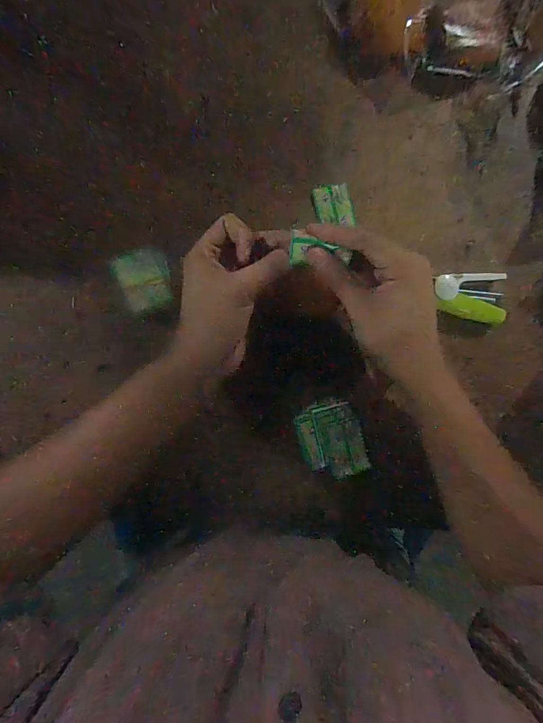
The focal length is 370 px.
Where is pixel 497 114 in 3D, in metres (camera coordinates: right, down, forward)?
(0.238, -0.260, 0.385)

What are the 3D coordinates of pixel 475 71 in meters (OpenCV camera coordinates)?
(0.208, -0.296, 0.373)

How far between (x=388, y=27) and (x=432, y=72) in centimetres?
6.0

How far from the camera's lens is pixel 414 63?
1.192 ft

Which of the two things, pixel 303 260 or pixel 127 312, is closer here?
pixel 303 260

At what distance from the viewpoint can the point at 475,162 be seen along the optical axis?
385mm

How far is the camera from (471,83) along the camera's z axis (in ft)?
1.237

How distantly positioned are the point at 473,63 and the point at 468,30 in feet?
0.095

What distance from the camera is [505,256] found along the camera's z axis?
383 millimetres

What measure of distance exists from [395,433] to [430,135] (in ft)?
1.009

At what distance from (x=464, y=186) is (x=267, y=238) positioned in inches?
9.42

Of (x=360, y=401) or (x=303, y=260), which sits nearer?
(x=303, y=260)

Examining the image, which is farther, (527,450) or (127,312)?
(527,450)

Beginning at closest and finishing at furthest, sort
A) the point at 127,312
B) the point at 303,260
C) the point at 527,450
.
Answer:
the point at 303,260
the point at 127,312
the point at 527,450

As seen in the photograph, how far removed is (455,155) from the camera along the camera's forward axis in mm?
383

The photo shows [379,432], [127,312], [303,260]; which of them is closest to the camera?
[303,260]

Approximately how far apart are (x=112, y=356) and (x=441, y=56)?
43.1 centimetres

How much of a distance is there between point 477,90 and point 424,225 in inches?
5.94

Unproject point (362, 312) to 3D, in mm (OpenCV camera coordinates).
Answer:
(75, -41, 303)

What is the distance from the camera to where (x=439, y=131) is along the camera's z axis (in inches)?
14.95

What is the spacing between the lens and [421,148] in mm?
379

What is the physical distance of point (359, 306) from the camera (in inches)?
11.85

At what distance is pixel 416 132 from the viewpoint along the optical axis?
1.241 feet
